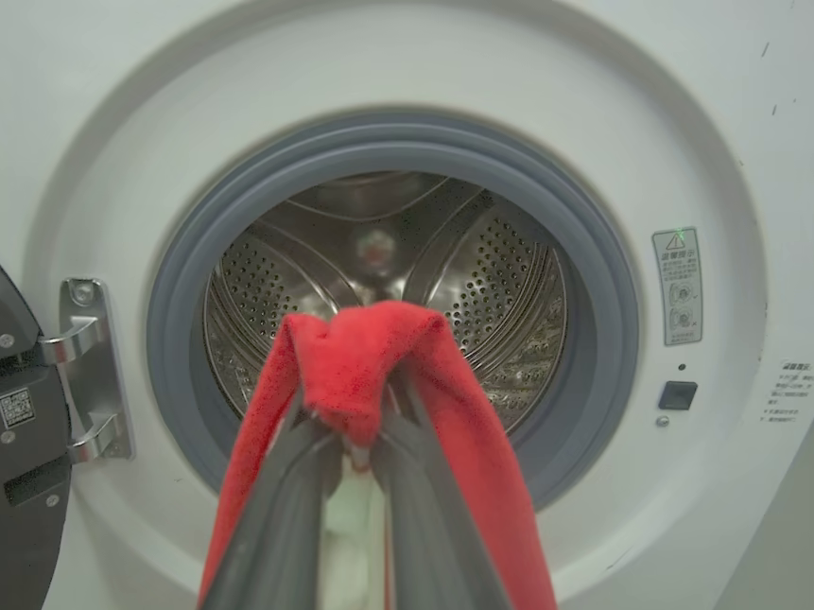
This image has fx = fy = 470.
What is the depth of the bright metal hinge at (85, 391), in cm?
32.3
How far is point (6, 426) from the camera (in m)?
0.264
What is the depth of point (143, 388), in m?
0.340
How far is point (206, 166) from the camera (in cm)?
27.7
